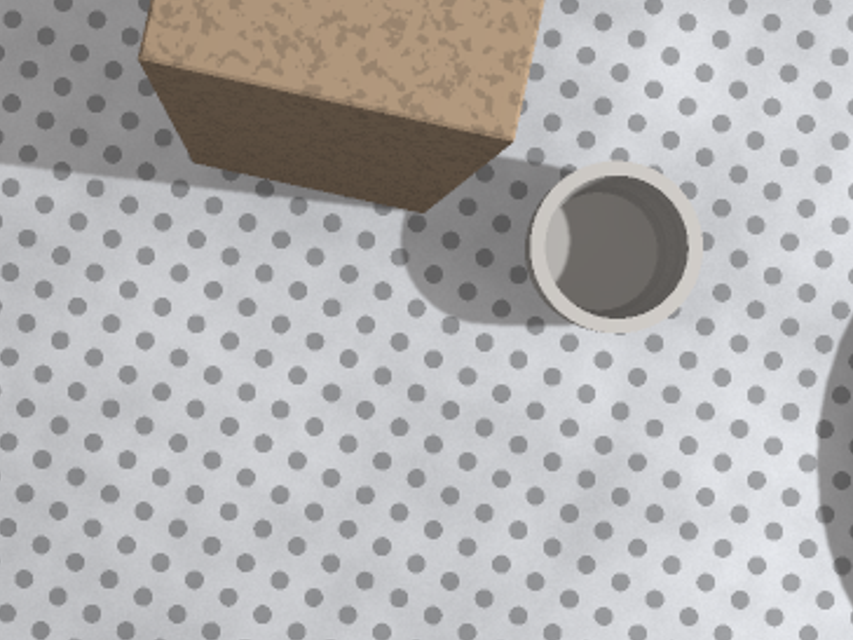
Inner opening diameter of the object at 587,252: 4.4 cm
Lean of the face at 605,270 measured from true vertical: 90°
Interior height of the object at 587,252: 3.0 cm
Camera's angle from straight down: 5°
